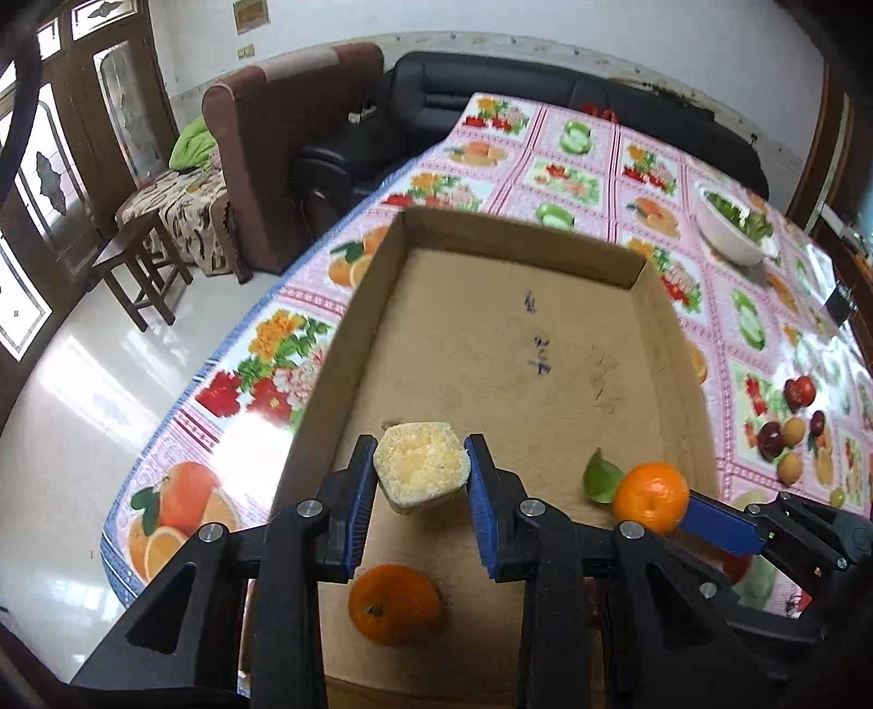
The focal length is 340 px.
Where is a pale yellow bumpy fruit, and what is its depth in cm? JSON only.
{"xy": [421, 474], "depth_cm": 9.9}
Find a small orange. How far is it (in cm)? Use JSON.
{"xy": [394, 603], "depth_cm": 9.9}
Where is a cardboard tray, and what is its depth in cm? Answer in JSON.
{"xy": [524, 239], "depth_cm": 23.8}
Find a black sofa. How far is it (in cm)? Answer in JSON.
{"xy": [491, 77], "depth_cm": 102.8}
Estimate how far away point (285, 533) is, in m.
0.065
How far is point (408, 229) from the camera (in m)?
0.248
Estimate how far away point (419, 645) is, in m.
0.109
